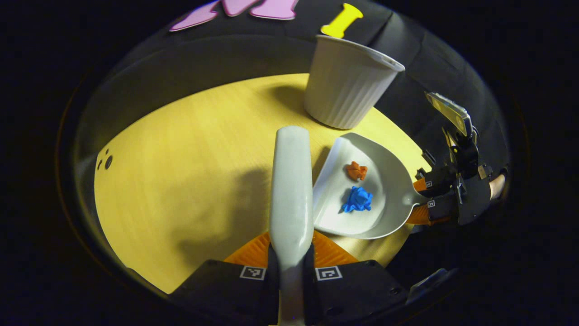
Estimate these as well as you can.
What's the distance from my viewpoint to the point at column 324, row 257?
Looks like 8.7 cm.
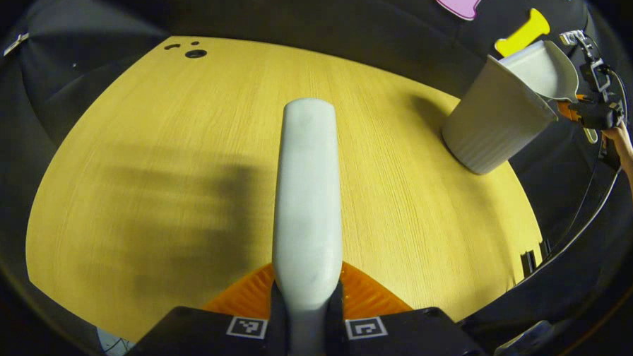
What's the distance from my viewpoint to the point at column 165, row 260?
Looks like 18.2 cm.
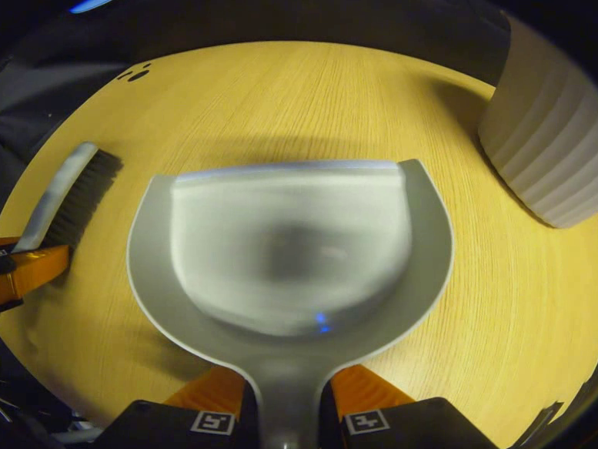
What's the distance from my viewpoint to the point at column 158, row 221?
Looks like 16.0 cm.
